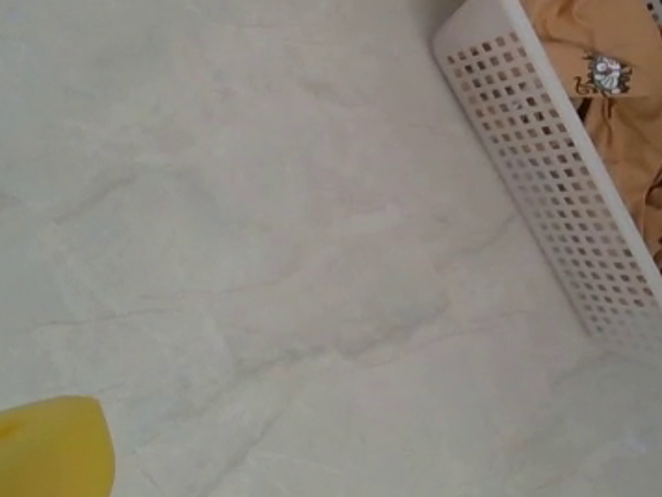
To put the basket located at x=582, y=222 at the image centre by turning the camera, should the camera turn left or right?
Answer: right
To slide the basket located at x=582, y=222 away from the centre of the photo, which side of it should I push, right or left?
Answer: left
